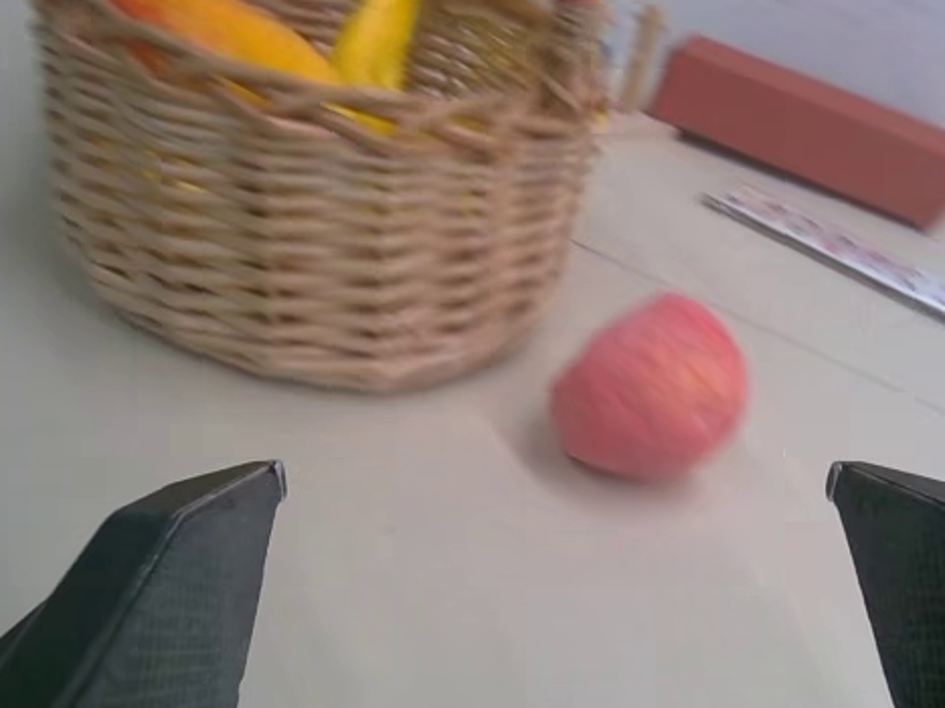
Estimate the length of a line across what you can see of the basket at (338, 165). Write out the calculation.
True span ~ 17.1 cm
Opposite edges: (53, 165), (587, 165)
Span in pixels = 587 - 53 = 534 px
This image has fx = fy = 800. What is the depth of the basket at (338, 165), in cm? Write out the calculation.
Depth = focal length * true span / span in pixels = 800 * 17.1 / 534 = 25.6 cm
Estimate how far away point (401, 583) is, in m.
0.218
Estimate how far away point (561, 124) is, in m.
0.253
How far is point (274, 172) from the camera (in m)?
0.221
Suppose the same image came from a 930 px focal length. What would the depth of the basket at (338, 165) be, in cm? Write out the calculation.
Depth = focal length * true span / span in pixels = 930 * 17.1 / 534 = 29.8 cm
